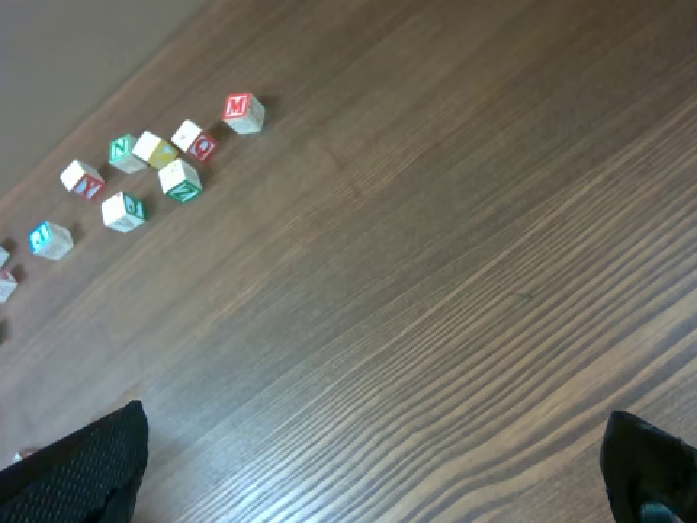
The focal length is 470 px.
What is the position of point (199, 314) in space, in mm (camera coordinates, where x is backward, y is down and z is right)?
(-480, 53, -148)

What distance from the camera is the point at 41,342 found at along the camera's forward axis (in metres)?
0.555

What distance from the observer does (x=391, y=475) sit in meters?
0.364

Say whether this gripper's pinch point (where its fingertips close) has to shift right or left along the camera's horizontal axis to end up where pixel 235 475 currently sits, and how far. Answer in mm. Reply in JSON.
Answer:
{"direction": "left", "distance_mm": 102}

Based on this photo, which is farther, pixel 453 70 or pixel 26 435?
pixel 26 435

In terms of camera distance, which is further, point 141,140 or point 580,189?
point 141,140

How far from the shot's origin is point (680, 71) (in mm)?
365

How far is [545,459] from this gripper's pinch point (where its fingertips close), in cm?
28.8

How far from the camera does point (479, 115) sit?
0.424m

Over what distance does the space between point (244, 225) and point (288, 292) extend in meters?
0.093

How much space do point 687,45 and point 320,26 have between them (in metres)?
0.364

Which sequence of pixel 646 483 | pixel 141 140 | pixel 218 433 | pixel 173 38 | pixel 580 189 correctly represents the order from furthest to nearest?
1. pixel 173 38
2. pixel 141 140
3. pixel 218 433
4. pixel 580 189
5. pixel 646 483

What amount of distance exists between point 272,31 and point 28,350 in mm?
468

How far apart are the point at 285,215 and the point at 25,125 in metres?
0.395

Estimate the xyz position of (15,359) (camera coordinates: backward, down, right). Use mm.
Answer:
(-564, 114, -385)

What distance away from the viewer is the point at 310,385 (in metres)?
0.412

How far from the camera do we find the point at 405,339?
1.284ft

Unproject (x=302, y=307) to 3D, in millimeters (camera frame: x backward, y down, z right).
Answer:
(-438, 42, -41)

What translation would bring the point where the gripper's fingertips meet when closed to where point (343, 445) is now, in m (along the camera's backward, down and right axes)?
(-0.291, 0.115, -0.009)

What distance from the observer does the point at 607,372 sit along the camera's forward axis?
32.6cm

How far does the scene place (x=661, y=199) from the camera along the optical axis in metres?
0.344

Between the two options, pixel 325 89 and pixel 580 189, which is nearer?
pixel 580 189

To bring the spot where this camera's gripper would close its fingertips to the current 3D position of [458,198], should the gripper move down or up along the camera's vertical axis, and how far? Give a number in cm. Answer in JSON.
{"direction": "up", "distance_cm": 9.0}

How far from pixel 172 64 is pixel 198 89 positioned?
0.070 metres

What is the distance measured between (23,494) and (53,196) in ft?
2.180

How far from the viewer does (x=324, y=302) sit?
1.412ft

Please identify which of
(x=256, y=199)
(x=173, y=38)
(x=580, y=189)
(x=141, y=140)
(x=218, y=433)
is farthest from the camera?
(x=173, y=38)
